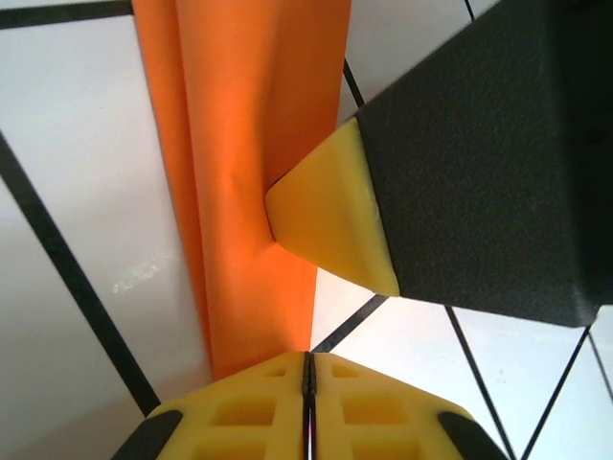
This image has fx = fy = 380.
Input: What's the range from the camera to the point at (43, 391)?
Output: roughly 7.1 cm
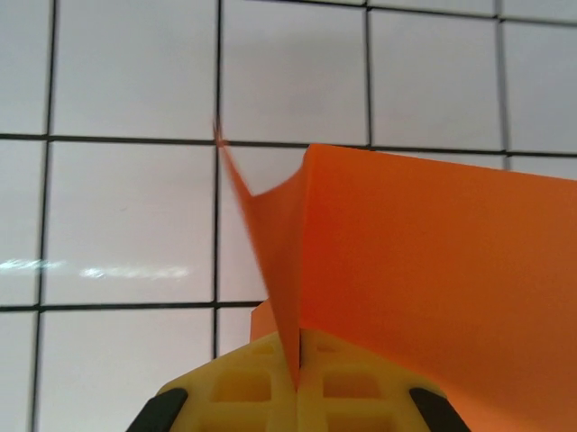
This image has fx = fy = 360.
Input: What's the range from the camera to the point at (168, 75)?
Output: roughly 22.3 cm
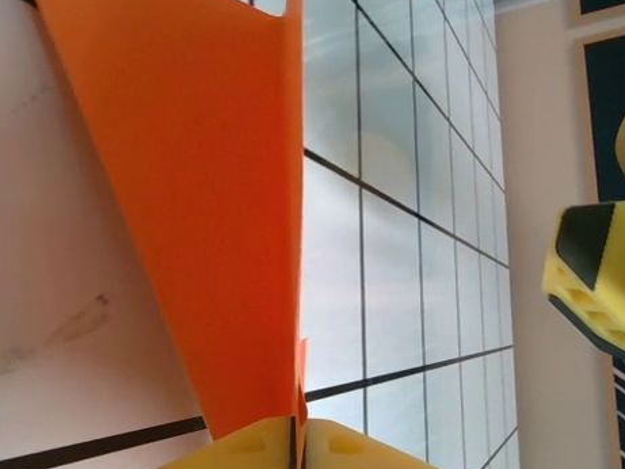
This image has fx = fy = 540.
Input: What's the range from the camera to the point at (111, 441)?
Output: roughly 12.4 cm
